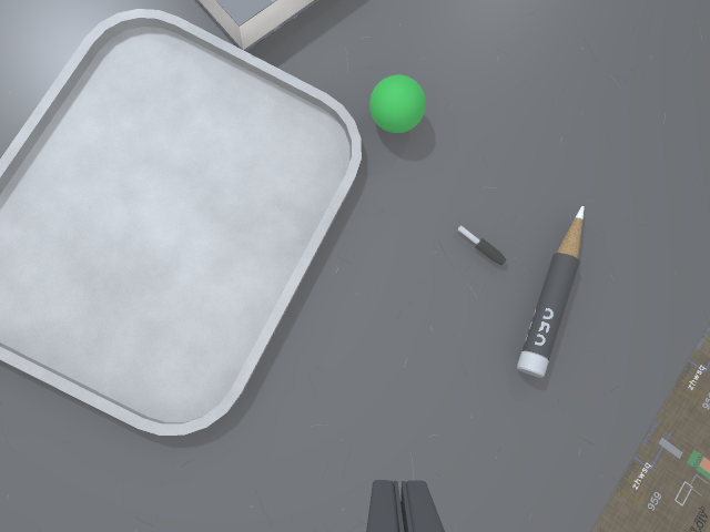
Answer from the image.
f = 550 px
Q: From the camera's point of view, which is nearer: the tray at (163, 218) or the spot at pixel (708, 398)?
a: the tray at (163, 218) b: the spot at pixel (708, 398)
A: a
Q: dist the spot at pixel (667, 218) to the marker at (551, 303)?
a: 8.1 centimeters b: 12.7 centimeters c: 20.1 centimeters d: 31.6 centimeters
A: b
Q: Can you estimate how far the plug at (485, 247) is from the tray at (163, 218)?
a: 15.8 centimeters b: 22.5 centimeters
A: b
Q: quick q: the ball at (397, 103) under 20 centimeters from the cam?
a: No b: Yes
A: a
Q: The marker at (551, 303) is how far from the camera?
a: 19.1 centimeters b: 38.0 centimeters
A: b
